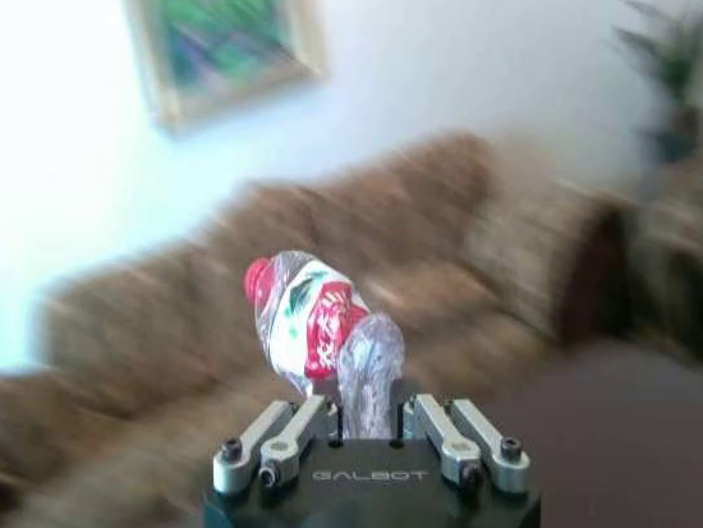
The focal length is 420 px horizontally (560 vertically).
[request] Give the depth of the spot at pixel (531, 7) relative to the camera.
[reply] 5.6 ft
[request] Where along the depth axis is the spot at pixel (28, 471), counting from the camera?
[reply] 3.5 ft
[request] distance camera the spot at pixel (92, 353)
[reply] 4.4 ft
